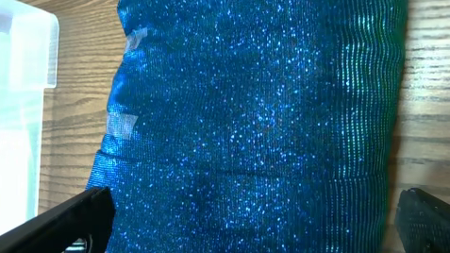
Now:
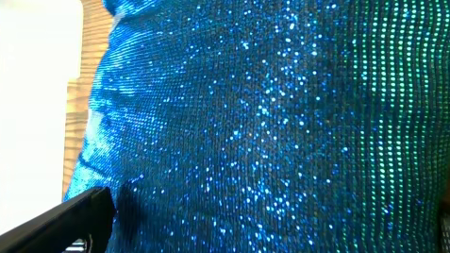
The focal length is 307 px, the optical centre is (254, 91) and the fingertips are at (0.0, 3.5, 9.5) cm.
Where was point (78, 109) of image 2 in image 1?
[56, 117]
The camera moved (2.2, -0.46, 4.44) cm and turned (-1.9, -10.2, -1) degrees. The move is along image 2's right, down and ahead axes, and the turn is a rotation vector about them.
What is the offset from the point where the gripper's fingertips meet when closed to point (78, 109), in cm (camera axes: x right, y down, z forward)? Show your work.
In image 1: (56, 117)
Lens distortion: small
With the camera's turn undone = (56, 117) rotated by (1.9, 10.2, 1) degrees = (126, 102)
Disparity in x = 126 − 78 = 48 px
Pixels from centre = 126 − 254 = -128 px
Depth = (focal length × move right − pixels from centre × move ahead) ÷ disparity = (307 × 2.2 − (-128) × 4.44) ÷ 48 = (675.4 − (-568.32)) ÷ 48 = 1243.72 ÷ 48 = 25.9 cm
Right of the camera = (x − centre x) × depth ÷ focal length = (78 − 254) × 25.9 ÷ 307 = -14.8 cm
Down from the camera = (y − centre y) × depth ÷ focal length = (109 − 91) × 25.9 ÷ 307 = 1.5 cm
From the fingertips = (right, down, depth) − fingertips = (-14.8, 1.5, 25.9) − (0.0, 3.5, 9.5) = (-14.8, -2.0, 16.4) cm
Would closing now pinch that exact spot? no
